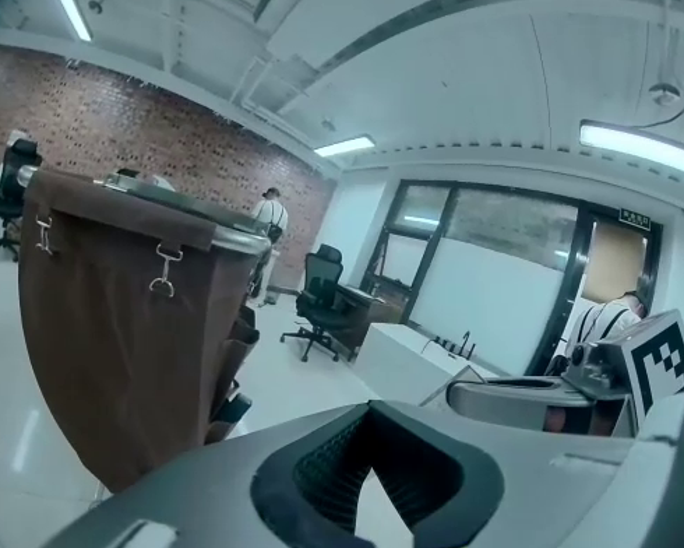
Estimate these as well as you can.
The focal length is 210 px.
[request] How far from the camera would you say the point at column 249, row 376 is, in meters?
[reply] 1.408 m
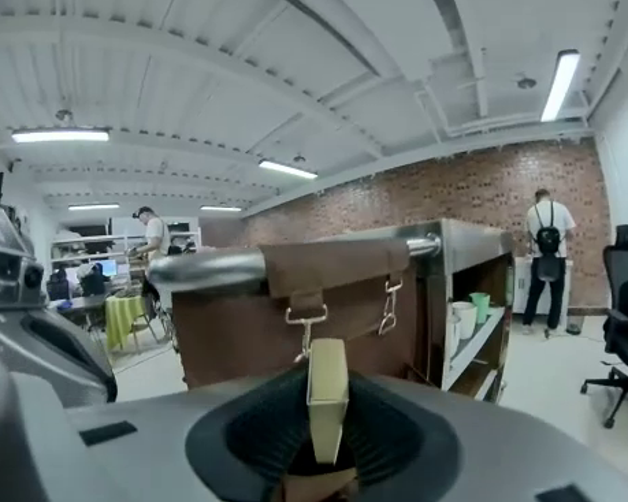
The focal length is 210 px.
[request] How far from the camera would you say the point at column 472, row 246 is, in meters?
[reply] 0.312 m
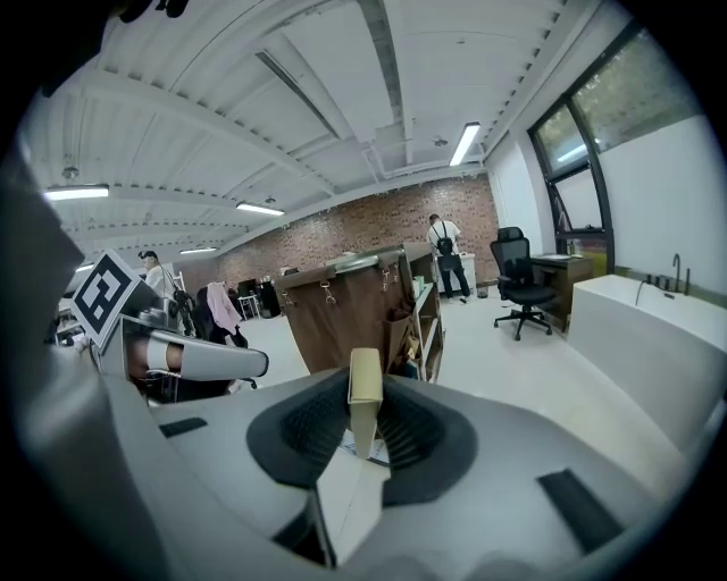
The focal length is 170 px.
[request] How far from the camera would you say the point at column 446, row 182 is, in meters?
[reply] 3.168 m
